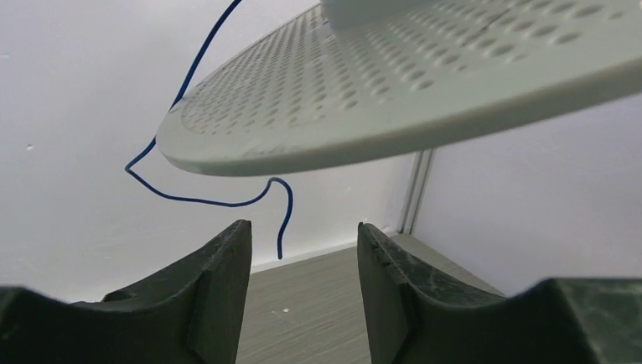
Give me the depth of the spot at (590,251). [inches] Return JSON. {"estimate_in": 23.2}
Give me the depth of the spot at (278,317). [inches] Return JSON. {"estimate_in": 21.2}
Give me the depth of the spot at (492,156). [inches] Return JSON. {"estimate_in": 27.9}
